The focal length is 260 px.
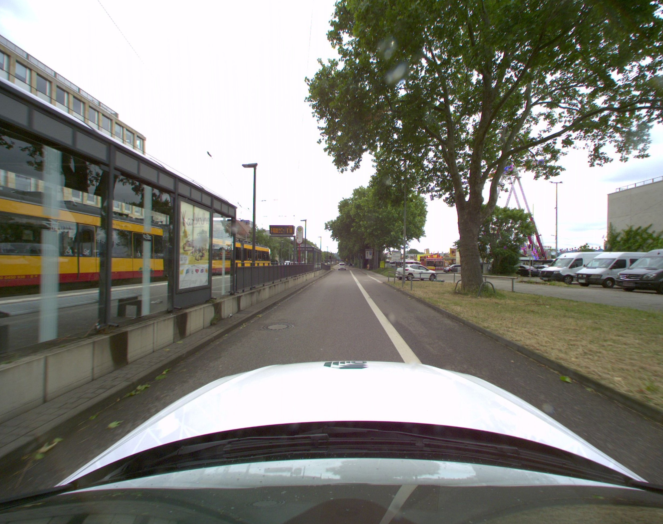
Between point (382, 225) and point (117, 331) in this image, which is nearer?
point (117, 331)

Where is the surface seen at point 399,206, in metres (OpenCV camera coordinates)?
(5.18, -4.11, 19.68)

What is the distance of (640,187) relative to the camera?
129ft

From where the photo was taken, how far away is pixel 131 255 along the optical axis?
14.1 meters

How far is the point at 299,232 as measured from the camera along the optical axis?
68.2 feet

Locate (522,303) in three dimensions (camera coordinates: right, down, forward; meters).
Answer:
(6.57, 1.41, 8.75)

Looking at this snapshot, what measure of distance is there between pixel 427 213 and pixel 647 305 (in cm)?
4493

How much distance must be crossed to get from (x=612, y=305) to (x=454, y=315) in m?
6.10

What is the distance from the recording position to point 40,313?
317cm

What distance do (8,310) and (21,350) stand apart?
1.43ft

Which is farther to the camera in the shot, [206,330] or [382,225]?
[382,225]

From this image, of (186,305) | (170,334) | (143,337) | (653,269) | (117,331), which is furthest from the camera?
(653,269)

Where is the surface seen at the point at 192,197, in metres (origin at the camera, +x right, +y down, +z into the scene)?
(-2.97, -1.35, 5.73)

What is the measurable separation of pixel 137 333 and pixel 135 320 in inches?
17.6

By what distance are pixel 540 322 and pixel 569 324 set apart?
0.63m

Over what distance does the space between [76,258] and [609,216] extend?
68.1 metres

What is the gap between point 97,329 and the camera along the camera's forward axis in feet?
11.7

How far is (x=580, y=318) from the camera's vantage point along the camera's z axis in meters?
6.34

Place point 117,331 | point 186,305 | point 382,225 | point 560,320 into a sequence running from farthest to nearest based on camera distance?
point 382,225 > point 560,320 > point 186,305 > point 117,331

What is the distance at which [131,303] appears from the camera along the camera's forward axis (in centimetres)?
466

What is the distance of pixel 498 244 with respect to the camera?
115ft

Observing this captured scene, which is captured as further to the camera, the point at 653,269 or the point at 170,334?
the point at 653,269

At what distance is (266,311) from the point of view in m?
8.69
